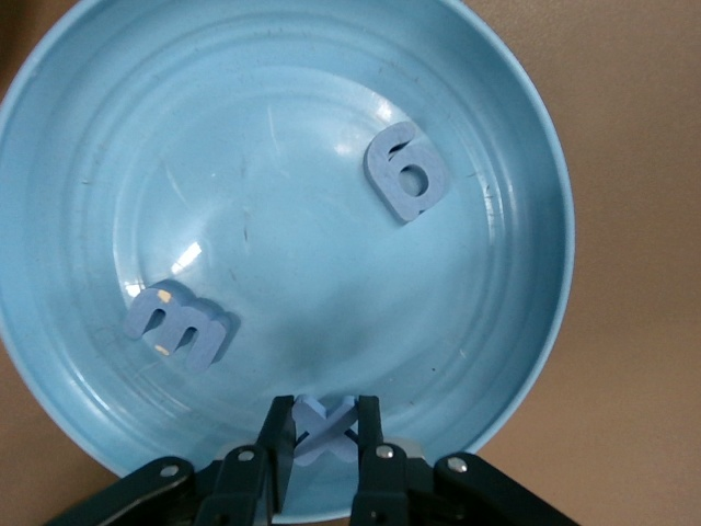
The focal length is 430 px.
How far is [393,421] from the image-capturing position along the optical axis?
173mm

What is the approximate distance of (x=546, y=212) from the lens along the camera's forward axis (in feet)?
0.485

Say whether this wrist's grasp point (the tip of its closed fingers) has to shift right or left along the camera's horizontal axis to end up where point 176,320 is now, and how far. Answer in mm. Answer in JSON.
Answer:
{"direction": "left", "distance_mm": 55}

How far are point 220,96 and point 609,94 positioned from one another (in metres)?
0.147

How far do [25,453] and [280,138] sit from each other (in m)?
0.170

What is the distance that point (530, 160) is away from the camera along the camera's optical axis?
0.481ft

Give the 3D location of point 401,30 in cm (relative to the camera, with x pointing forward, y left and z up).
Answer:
(14.3, -1.6, 8.0)

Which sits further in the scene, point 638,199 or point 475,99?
point 638,199

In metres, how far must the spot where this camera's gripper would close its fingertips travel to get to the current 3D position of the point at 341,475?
0.027

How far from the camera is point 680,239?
0.569 ft

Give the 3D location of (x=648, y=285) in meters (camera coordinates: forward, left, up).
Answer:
(0.176, -0.124, -0.009)

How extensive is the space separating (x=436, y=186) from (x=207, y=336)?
102mm

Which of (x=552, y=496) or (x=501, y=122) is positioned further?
(x=552, y=496)

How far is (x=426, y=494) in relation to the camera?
10.6 cm

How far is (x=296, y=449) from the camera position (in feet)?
0.504

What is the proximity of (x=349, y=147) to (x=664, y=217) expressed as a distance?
0.431 ft

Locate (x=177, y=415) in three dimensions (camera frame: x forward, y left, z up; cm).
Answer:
(16.9, 7.0, -6.1)

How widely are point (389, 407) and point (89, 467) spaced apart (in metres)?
0.131

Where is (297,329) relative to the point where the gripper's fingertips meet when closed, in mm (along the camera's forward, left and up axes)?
(5, 11, 34)

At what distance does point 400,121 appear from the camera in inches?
6.16

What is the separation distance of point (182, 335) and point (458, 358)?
10.7cm

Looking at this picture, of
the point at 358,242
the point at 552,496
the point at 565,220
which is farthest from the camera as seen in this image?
the point at 552,496

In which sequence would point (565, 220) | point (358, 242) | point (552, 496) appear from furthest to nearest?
point (552, 496) → point (358, 242) → point (565, 220)

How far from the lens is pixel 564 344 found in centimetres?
18.0

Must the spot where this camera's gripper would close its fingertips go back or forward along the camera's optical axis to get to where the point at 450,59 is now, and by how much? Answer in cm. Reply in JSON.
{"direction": "back", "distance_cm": 2.0}

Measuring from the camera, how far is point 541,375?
0.596 ft
